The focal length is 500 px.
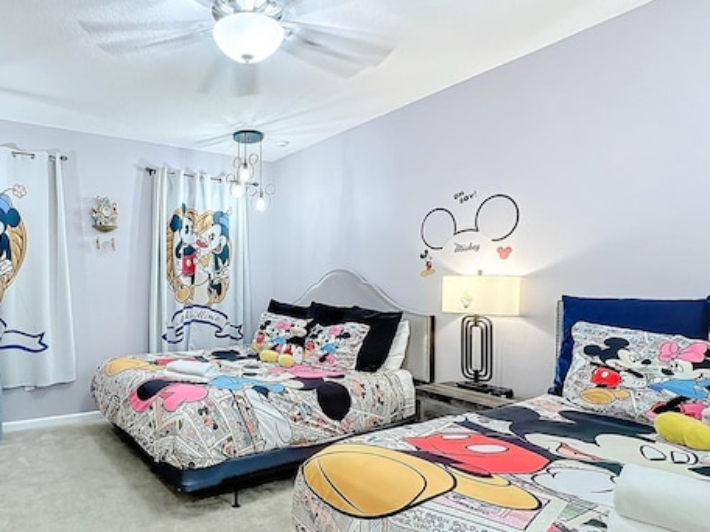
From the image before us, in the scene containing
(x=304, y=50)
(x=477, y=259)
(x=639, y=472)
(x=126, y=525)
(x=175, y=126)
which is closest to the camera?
(x=639, y=472)

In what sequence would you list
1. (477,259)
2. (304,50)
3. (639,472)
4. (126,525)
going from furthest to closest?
(477,259), (304,50), (126,525), (639,472)

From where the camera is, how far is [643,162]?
2621 millimetres

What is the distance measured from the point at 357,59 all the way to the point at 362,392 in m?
2.02

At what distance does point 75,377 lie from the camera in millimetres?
4088

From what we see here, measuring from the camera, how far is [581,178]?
286 cm

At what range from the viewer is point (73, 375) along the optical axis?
4.04 meters

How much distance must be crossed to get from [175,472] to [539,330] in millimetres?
2180

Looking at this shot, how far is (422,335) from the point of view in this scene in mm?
3610

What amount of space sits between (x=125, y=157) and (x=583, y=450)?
4280 millimetres

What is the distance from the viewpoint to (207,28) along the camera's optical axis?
8.25 ft

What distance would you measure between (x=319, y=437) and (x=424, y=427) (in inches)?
42.7

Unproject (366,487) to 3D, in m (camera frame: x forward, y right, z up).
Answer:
(1.43, 0.03, -0.64)

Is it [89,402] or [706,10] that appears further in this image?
[89,402]

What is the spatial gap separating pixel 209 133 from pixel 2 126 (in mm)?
1672

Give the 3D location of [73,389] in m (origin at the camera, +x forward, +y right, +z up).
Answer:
(4.11, -2.46, -1.08)

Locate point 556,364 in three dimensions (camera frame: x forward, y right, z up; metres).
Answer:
(2.69, 1.03, -0.51)

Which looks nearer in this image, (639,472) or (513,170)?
(639,472)

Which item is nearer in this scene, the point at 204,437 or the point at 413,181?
the point at 204,437

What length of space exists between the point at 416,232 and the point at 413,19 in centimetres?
157

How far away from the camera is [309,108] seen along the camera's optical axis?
12.4ft

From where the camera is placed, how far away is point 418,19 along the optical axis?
2.55 metres

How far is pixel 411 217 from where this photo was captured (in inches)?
149
